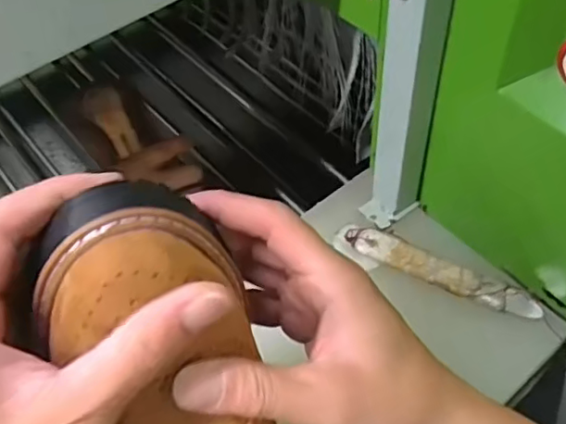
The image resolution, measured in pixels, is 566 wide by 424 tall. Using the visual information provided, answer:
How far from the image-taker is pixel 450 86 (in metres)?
0.444

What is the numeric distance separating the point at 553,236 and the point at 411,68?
16.9 cm

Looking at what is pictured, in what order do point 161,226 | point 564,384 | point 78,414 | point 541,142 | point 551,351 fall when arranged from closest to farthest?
1. point 78,414
2. point 161,226
3. point 541,142
4. point 551,351
5. point 564,384

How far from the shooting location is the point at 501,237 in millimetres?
510

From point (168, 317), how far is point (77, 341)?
0.145 ft

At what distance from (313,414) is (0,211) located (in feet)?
0.491

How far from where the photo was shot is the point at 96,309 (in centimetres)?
22.8

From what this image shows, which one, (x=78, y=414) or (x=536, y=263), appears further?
(x=536, y=263)

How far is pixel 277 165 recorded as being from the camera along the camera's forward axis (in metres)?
0.917

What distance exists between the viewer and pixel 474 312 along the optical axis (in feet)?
1.583

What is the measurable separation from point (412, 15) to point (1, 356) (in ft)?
1.019

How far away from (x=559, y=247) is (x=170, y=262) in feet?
1.099

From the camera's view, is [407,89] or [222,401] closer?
[222,401]

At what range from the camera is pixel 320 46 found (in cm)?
59.2

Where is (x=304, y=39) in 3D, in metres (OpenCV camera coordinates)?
(0.021, -0.173, 0.599)

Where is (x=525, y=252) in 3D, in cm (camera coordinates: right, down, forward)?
(20.3, 3.4, 49.5)

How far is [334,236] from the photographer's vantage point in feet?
1.796

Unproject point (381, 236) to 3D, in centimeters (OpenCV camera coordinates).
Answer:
(8.7, 2.2, 52.7)

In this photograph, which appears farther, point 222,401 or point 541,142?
point 541,142

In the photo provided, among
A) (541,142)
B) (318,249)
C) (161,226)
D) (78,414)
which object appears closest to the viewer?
(78,414)

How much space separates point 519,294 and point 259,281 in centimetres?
26.7

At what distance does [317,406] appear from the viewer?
0.255 metres

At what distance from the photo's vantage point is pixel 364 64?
55.4cm
